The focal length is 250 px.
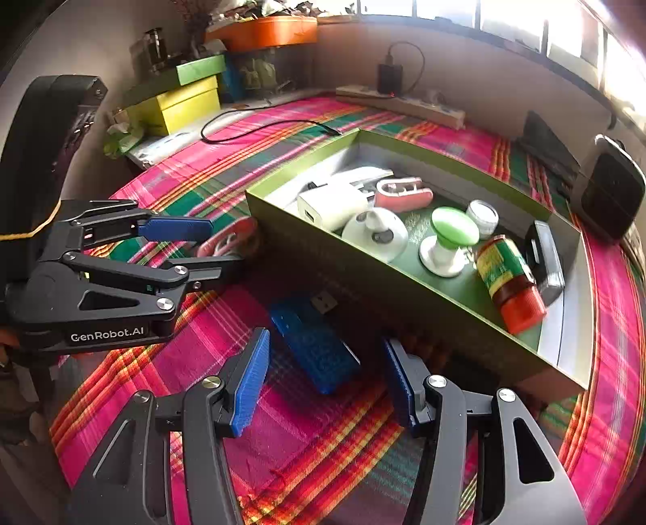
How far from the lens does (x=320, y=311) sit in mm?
138

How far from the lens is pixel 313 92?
0.49 m

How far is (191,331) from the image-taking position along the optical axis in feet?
0.43

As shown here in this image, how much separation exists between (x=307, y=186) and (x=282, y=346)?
134mm

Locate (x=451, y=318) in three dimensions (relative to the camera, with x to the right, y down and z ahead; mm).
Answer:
(61, 21, 103)

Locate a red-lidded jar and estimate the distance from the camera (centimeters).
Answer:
(510, 281), 11.0 centimeters

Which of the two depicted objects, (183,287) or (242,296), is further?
(242,296)

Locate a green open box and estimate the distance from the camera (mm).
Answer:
(363, 279), 128 mm

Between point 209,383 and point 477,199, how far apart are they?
23.3 centimetres

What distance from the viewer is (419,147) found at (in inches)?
7.63

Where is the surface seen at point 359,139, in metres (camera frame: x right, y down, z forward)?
(0.039, -0.135, 0.226)

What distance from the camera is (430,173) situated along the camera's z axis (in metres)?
0.20

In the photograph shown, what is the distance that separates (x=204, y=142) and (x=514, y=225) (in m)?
0.41

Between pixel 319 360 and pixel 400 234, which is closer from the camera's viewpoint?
pixel 319 360

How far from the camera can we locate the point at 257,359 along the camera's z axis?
0.09 m

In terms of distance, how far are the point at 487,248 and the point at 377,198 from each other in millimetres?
88

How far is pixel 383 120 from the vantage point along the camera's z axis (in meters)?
0.34

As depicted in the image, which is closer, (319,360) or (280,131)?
(319,360)

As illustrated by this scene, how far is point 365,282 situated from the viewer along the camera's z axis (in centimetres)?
13.0
